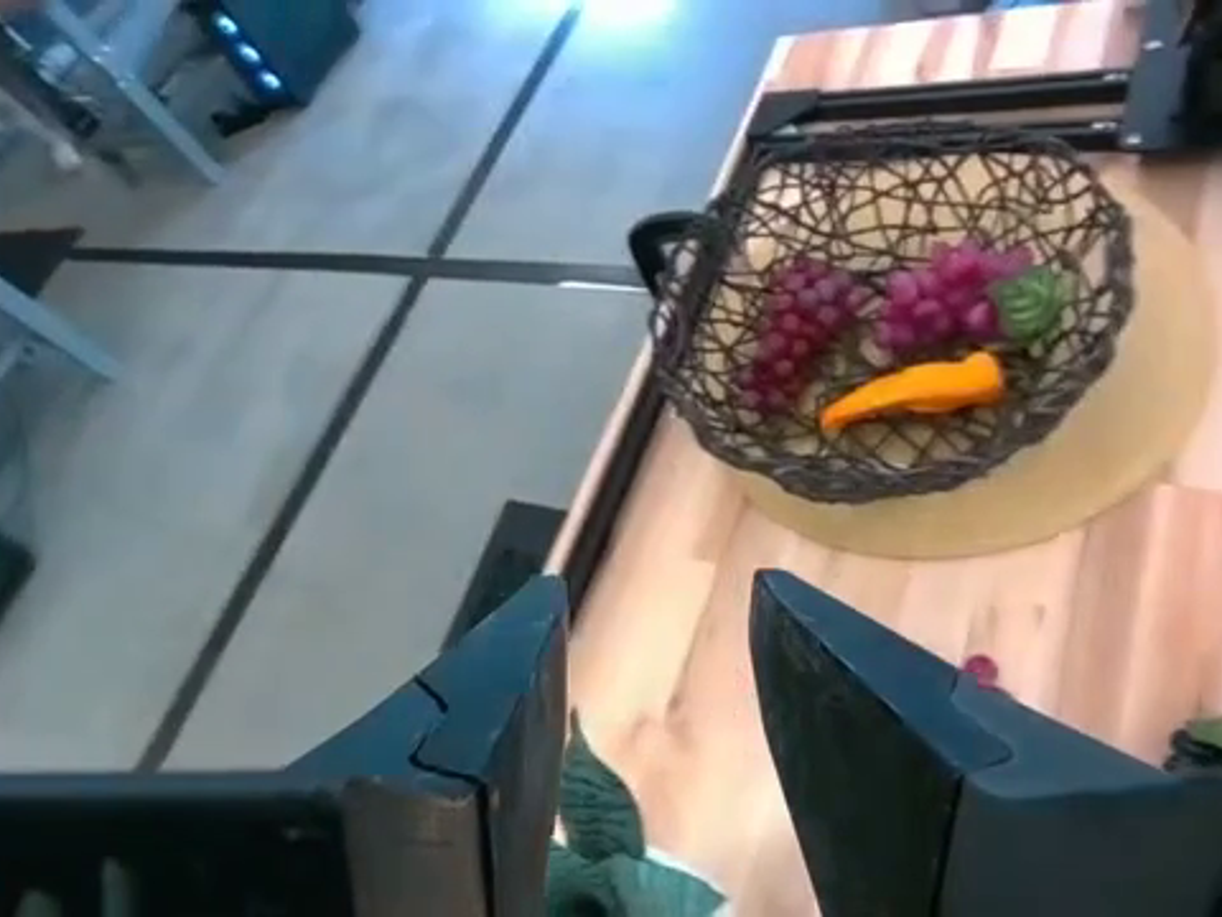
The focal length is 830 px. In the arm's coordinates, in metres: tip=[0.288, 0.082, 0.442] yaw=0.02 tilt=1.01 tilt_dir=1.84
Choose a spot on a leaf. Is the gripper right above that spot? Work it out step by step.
Leaf: at (602, 816)
Going straight down, the gripper lands: below the picture
Offset right in the picture ≈ -0.121 m
Offset up in the picture ≈ 0.043 m
Picture right, in the arm's axes = (cos(yaw), sin(yaw)) = (cos(0.02), sin(0.02)) = (1.000, 0.020)
Picture up, in the arm's axes = (-sin(yaw), cos(yaw)) = (-0.020, 1.000)
Move = offset right * picture right + offset up * picture up = -0.121 * (1.000, 0.020) + 0.043 * (-0.020, 1.000) = (-0.122, 0.041) m
Goal = tip + move = (0.288, 0.082) + (-0.122, 0.041) = (0.166, 0.123) m
Distance to move = sqrt((-0.122)^2 + 0.041^2) = 0.129 m
Lined up (within 0.02 m)? 0.129 >= 0.02, so no
